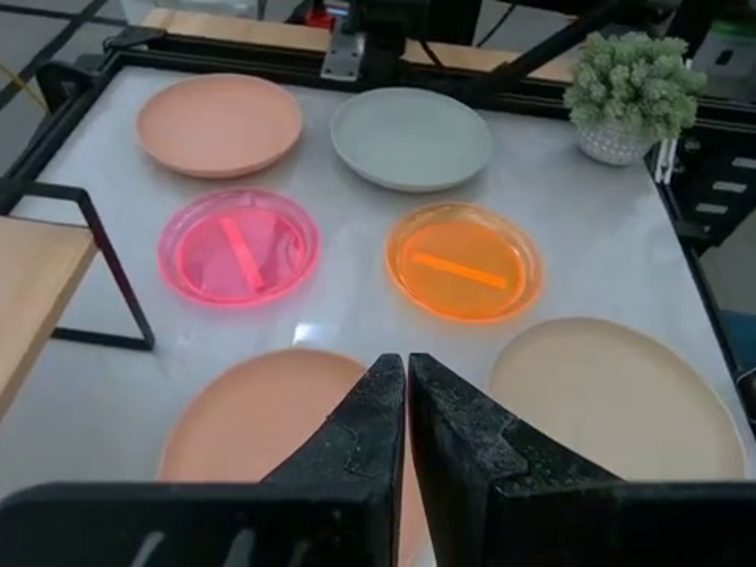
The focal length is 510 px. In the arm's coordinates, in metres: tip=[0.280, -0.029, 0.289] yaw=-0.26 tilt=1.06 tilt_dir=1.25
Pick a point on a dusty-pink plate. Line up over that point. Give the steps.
Dusty-pink plate: at (265, 413)
Going straight down, the gripper lands: below the picture
Gap right in the picture ≈ -0.058 m
Gap up in the picture ≈ 0.132 m
Picture right, in the arm's axes = (cos(yaw), sin(yaw)) = (cos(-0.26), sin(-0.26)) = (0.966, -0.257)
Picture up, in the arm's axes = (-sin(yaw), cos(yaw)) = (0.257, 0.966)
Move = gap right * picture right + gap up * picture up = -0.058 * (0.966, -0.257) + 0.132 * (0.257, 0.966) = (-0.022, 0.142) m
Goal = tip + move = (0.280, -0.029) + (-0.022, 0.142) = (0.258, 0.113) m
Length of the move = sqrt((-0.022)^2 + 0.142^2) = 0.144 m
Already lined up (within 0.02 m)? 0.144 >= 0.02, so no
